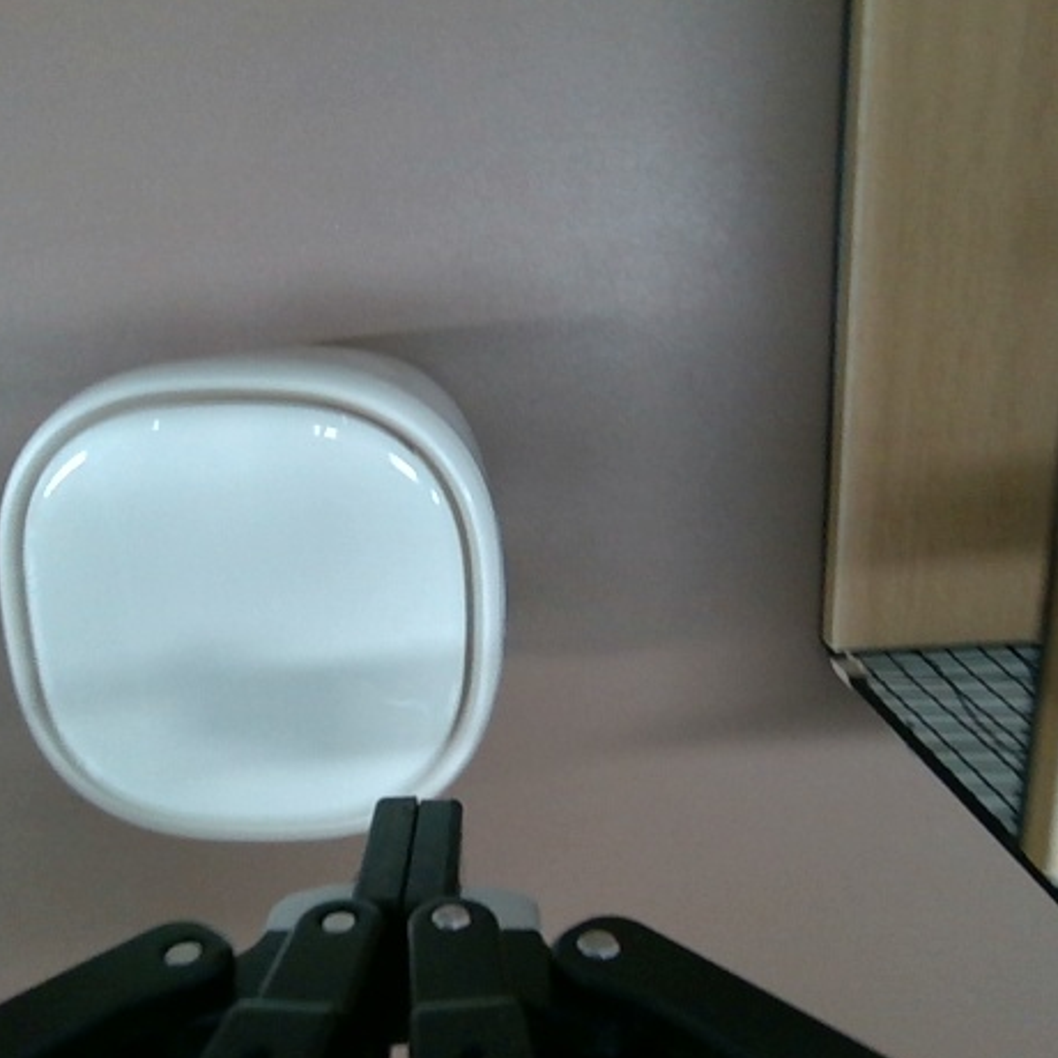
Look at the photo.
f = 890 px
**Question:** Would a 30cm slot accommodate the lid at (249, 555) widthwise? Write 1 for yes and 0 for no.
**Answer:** 1

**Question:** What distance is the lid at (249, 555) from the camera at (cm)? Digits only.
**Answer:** 22.8

